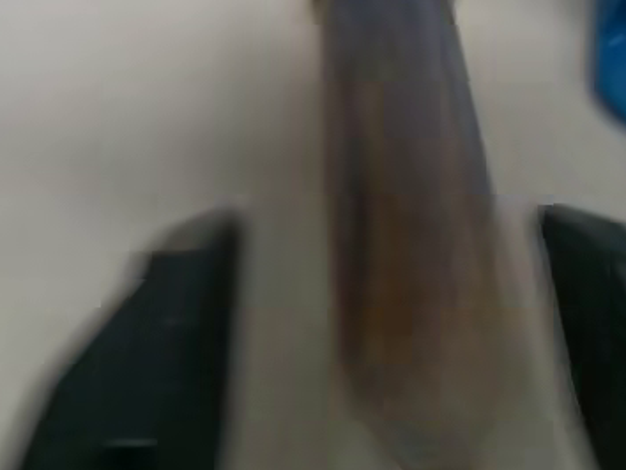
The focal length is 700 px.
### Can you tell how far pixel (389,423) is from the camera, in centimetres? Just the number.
9.5

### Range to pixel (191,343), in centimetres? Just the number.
7.4

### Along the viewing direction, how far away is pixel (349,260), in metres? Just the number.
0.104

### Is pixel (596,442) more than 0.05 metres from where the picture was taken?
Yep.

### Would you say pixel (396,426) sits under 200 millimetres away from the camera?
Yep.

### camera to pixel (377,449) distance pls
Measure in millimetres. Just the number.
107

